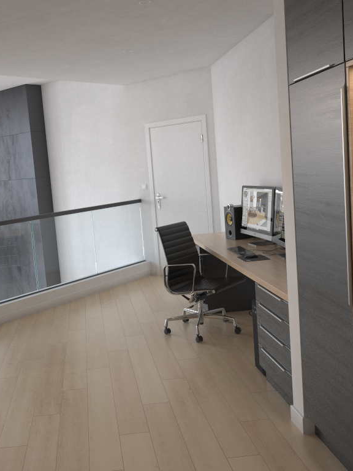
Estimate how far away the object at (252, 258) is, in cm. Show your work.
Edges: (240, 259), (267, 257)
True size ≈ 22.0 cm
Size in the image = √((267 − 240)² + (259 − 257)²) = 27 px
Focal length ≈ 540 px
Distance from the camera = focal length × true size / size in the image = 540 × 22.0 / 27 = 440.0 cm
